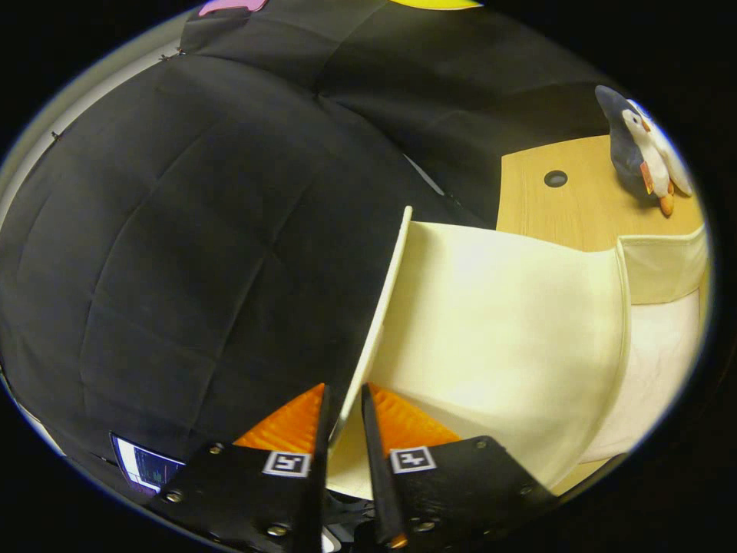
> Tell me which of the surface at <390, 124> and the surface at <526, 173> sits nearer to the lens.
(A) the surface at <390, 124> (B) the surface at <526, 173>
B
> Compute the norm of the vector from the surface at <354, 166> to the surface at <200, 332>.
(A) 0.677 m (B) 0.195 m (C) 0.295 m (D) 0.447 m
A
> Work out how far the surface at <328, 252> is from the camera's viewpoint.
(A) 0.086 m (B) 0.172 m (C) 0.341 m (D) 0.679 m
D
